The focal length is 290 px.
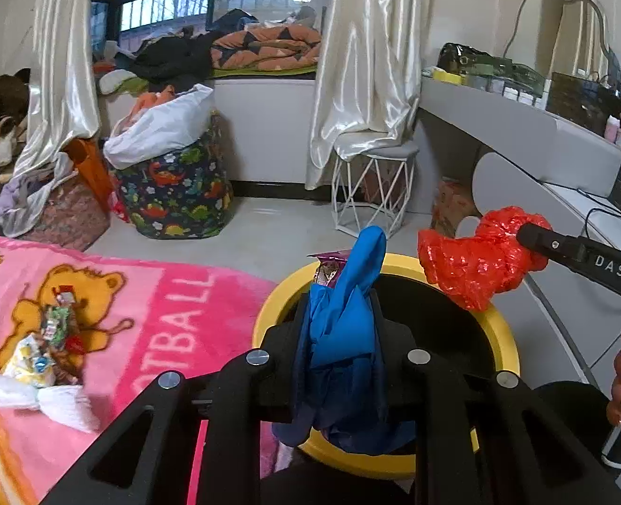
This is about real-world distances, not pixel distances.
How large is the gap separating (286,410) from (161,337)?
26.1 cm

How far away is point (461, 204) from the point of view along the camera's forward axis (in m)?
0.97

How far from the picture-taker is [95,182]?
3.950 feet

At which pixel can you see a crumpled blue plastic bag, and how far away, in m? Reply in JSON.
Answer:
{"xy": [347, 307], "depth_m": 0.101}

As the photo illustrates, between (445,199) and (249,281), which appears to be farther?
(445,199)

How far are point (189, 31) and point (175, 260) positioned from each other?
4.254 ft

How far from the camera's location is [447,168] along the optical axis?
1.32 meters

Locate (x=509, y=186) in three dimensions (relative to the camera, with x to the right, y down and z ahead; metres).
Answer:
(0.453, -0.146, 0.536)

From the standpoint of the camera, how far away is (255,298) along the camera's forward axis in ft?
1.16

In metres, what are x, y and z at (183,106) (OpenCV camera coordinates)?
(-0.489, -0.533, 0.918)

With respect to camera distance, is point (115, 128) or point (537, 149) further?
point (115, 128)

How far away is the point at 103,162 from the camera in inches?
50.76

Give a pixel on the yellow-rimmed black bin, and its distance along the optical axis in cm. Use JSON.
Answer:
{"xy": [505, 335], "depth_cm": 25.2}

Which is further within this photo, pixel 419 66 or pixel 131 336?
pixel 419 66

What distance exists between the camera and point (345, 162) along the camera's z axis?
1185 millimetres

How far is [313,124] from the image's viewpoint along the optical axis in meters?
1.13

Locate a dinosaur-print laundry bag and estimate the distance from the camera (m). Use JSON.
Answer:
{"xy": [175, 198], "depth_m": 1.043}

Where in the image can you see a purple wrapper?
(328, 264)

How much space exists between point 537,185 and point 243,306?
573mm

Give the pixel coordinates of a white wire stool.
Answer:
[373,193]

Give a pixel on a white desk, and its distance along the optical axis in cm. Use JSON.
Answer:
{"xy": [547, 141], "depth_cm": 39.0}

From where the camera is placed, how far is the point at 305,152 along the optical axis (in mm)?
1365

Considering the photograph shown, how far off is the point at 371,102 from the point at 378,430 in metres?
1.22
